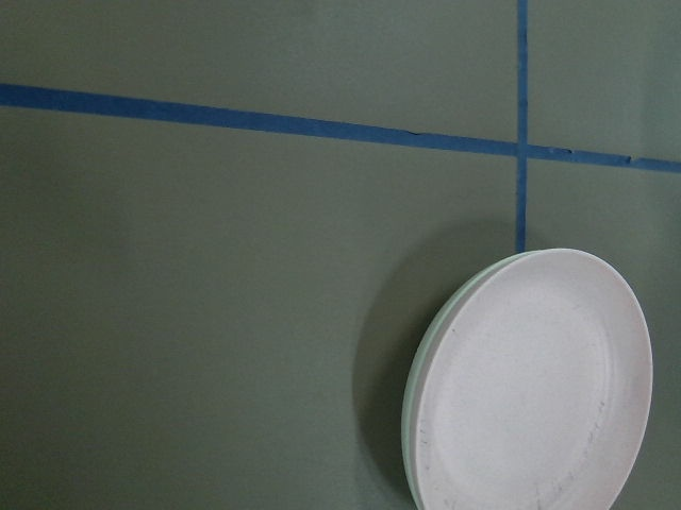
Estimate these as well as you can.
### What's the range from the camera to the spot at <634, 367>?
39.1 cm, roughly.

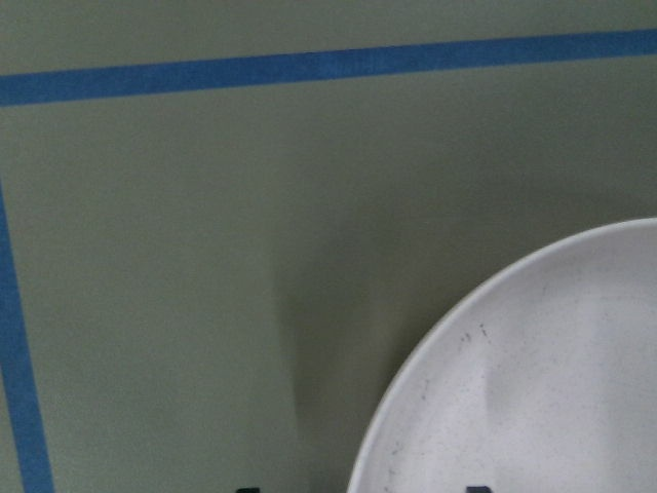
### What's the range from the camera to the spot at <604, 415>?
18.4 cm, roughly.

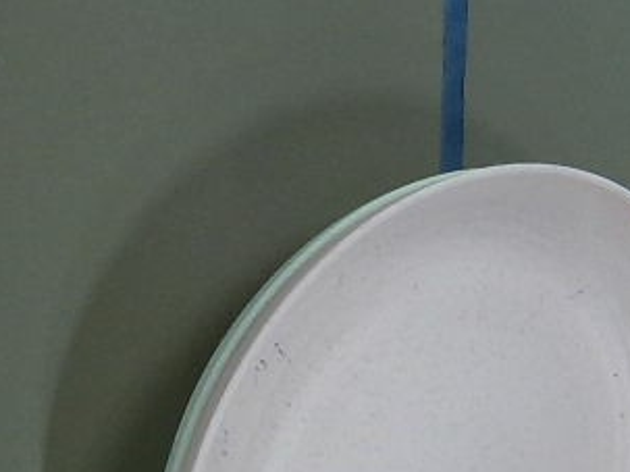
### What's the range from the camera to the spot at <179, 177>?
27.6 cm, roughly.

